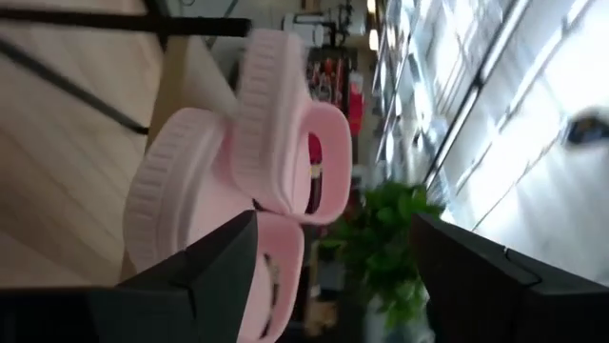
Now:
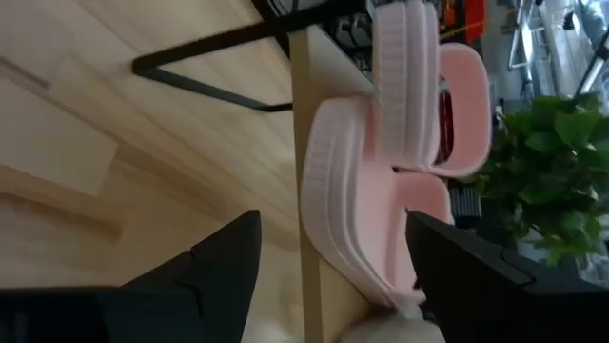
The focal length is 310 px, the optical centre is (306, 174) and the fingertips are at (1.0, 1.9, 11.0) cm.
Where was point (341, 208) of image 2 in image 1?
[173, 218]
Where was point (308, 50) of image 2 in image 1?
[186, 58]
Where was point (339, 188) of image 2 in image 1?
[175, 195]
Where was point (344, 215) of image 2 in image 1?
[176, 228]
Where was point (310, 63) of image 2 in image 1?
[186, 69]
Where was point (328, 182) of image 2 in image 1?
[164, 187]
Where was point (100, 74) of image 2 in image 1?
out of view
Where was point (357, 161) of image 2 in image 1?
[203, 171]
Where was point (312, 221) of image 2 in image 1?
[135, 232]
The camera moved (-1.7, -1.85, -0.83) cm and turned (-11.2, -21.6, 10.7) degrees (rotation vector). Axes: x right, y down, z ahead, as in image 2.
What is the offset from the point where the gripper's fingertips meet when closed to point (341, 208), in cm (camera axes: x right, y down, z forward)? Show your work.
In image 1: (173, 218)
Lens distortion: small
Without the rotation = (173, 218) rotated by (11.2, 21.6, -10.7) degrees = (302, 167)
Parallax in y = 167 - 208 = -41 px
Pixels from centre = 167 - 174 = -7 px
Depth = (focal length × move down - pixels from centre × move ahead) / parallax = (310 × (-1.85) - (-7) × (-0.83)) / (-41) = (-573.5 - 5.81) / (-41) = -579.31 / (-41) = 14.1 cm
Right of the camera = (x - centre x) × depth / focal length = (341 - 306) × 14.1 / 310 = 1.6 cm
Down from the camera = (y - centre y) × depth / focal length = (208 - 174) × 14.1 / 310 = 1.5 cm
From the fingertips = (right, down, depth) - fingertips = (1.6, 1.5, 14.1) - (1.0, 1.9, 11.0) = (0.6, -0.4, 3.1) cm
Is that point where the fingertips would close? no
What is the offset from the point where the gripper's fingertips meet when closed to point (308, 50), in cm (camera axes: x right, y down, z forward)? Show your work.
In image 1: (186, 58)
Lens distortion: small
Without the rotation = (186, 58) rotated by (11.2, 21.6, -10.7) degrees = (279, 11)
Parallax in y = 11 - 50 = -39 px
Pixels from centre = 11 - 174 = -163 px
Depth = (focal length × move down - pixels from centre × move ahead) / parallax = (310 × (-1.85) - (-163) × (-0.83)) / (-39) = (-573.5 - 135.29) / (-39) = -708.79 / (-39) = 18.2 cm
Right of the camera = (x - centre x) × depth / focal length = (308 - 306) × 18.2 / 310 = 0.1 cm
Down from the camera = (y - centre y) × depth / focal length = (50 - 174) × 18.2 / 310 = -7.3 cm
From the fingertips = (right, down, depth) - fingertips = (0.1, -7.3, 18.2) - (1.0, 1.9, 11.0) = (-0.9, -9.2, 7.2) cm
Is that point where the fingertips would close? no
